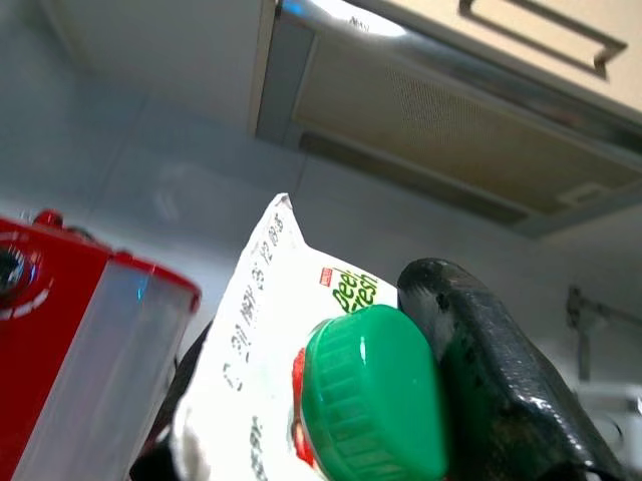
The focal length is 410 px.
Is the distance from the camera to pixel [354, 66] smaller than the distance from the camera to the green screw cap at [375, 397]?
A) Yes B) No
B)

